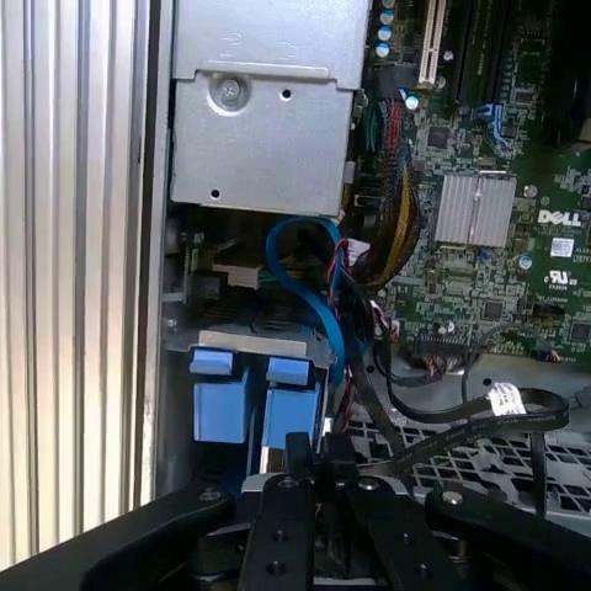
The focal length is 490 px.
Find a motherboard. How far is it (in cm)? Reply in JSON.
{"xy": [534, 235], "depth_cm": 30.4}
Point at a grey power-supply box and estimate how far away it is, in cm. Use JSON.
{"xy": [265, 111], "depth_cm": 17.0}
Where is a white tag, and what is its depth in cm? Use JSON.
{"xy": [504, 399], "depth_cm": 21.8}
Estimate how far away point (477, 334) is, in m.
0.321
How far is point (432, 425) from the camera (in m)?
0.345
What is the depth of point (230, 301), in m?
0.247
